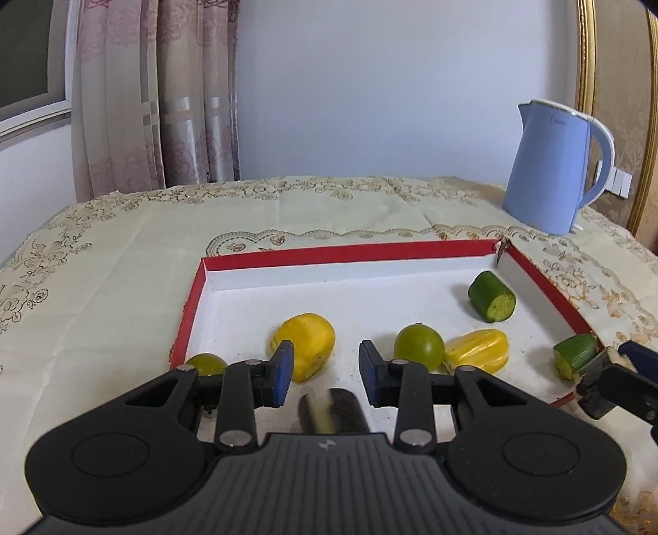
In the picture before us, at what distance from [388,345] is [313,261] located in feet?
0.335

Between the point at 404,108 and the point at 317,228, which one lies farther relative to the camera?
the point at 404,108

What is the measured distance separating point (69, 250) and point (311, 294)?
36.4 centimetres

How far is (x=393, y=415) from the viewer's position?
0.175 meters

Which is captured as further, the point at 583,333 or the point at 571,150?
the point at 571,150

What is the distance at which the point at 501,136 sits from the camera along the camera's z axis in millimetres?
910

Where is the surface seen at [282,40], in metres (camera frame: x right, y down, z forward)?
(-0.172, -0.903, 0.922)

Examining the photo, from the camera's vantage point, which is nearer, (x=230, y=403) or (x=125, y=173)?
(x=230, y=403)

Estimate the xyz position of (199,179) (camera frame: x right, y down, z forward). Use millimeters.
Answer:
(-372, -278, 814)

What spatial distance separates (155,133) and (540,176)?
0.890 metres

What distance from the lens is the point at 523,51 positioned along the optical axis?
0.676 m

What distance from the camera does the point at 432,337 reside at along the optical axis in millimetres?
190

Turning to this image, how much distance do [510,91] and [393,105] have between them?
1.438 ft

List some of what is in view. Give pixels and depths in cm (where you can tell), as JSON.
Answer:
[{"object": "red-walled tray", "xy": [350, 251], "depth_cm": 28.1}, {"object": "dark chunk", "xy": [333, 412]}, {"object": "ribbed yellow fruit", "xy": [477, 350], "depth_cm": 19.0}]

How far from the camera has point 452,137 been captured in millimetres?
974

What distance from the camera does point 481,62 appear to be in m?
0.773

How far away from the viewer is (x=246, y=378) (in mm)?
88

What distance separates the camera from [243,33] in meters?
0.922
